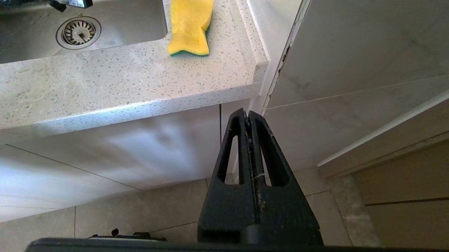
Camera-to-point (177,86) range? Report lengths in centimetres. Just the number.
24

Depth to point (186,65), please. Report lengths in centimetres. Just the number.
25

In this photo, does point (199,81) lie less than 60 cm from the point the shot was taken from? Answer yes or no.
Yes

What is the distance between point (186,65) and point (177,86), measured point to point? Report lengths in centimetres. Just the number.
3

